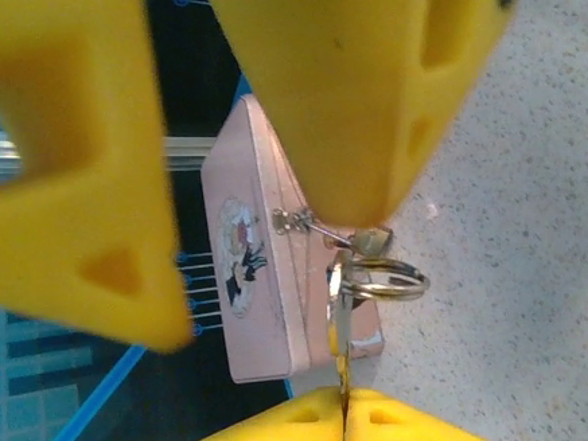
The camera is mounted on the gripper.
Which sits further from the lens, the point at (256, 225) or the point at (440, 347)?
The point at (256, 225).
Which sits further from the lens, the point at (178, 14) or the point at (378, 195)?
The point at (178, 14).
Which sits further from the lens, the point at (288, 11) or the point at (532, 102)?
The point at (532, 102).
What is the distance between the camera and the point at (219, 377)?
26.1 inches.
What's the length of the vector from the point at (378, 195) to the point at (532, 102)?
9.9 inches.
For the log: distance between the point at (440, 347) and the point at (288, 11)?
13.3 inches.
